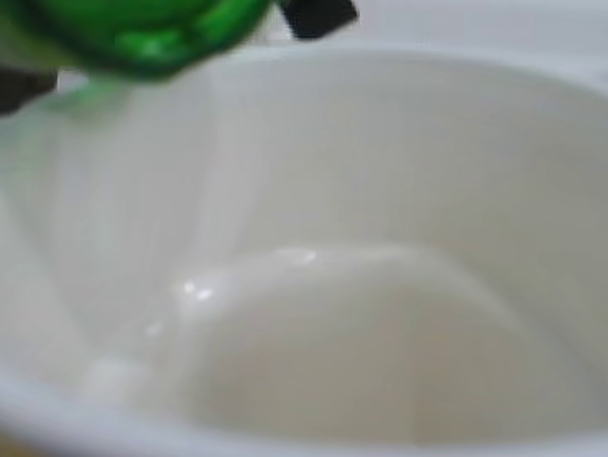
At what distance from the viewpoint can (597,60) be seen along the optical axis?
0.368 metres

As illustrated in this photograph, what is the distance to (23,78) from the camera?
1.278 ft

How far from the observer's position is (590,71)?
0.360m

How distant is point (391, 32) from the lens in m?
0.418

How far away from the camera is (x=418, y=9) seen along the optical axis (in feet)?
1.438

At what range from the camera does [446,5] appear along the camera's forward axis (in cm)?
43.8

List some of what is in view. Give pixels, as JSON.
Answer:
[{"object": "cup", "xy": [359, 350]}]
